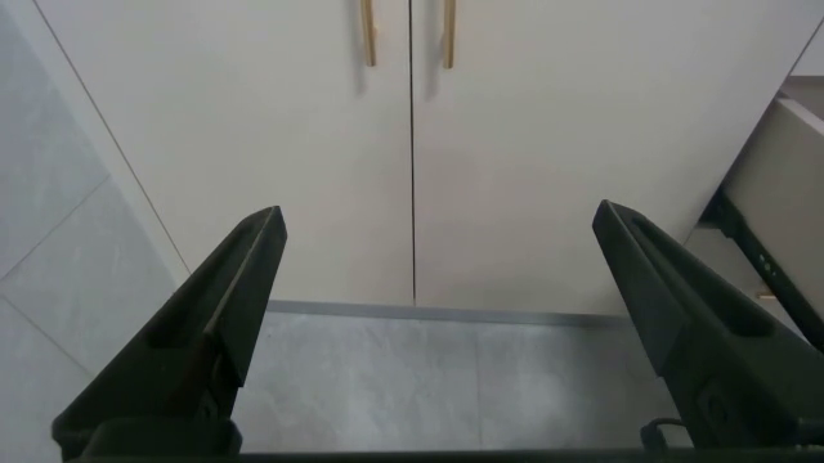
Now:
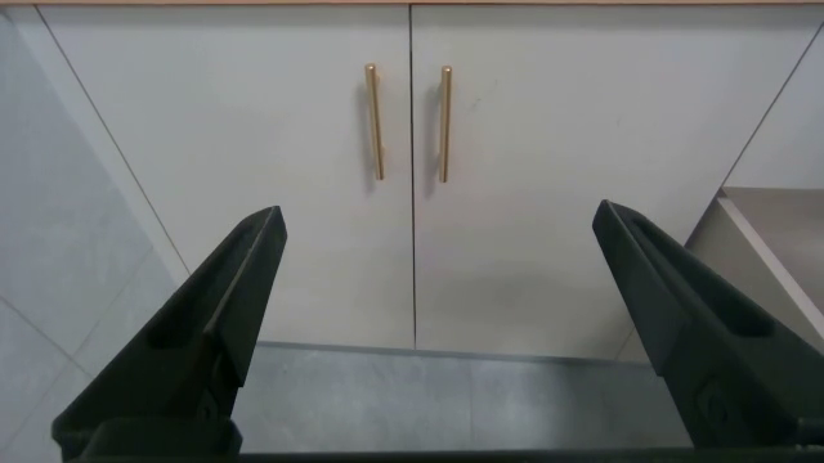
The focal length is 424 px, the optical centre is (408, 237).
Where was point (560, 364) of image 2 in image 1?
[575, 326]
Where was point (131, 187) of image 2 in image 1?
[79, 94]
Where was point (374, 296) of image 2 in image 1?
[367, 238]
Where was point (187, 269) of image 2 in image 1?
[152, 206]
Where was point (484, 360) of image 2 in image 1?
[492, 324]
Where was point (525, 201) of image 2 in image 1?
[546, 103]
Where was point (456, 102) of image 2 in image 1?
out of view
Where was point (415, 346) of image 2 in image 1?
[414, 302]
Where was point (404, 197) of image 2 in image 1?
[401, 100]
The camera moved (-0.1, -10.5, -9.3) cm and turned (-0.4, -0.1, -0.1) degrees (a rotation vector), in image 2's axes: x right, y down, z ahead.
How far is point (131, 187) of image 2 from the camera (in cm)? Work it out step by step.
Match in image 1: (79, 94)
Lens distortion: small
Corrected for the turn = (79, 94) rotated by (0.4, 0.1, 0.1) degrees = (80, 90)
Disparity in y = 90 − 187 = -97 px
Pixels from centre = 90 − 237 = -147 px
Depth = (focal length × move down − pixels from centre × move ahead) ÷ disparity = (424 × (-10.5) − (-147) × (-9.3)) ÷ (-97) = (-4452 − 1367.1) ÷ (-97) = -5819.1 ÷ (-97) = 60.0 cm
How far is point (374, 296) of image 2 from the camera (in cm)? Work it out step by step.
Match in image 1: (367, 238)
Lens distortion: small
Corrected for the turn = (367, 238) rotated by (0.4, 0.1, 0.1) degrees = (368, 235)
Disparity in y = 235 − 296 = -61 px
Pixels from centre = 235 − 237 = -2 px
Depth = (focal length × move down − pixels from centre × move ahead) ÷ disparity = (424 × (-10.5) − (-2) × (-9.3)) ÷ (-61) = (-4452 − 18.6) ÷ (-61) = -4470.6 ÷ (-61) = 73.3 cm
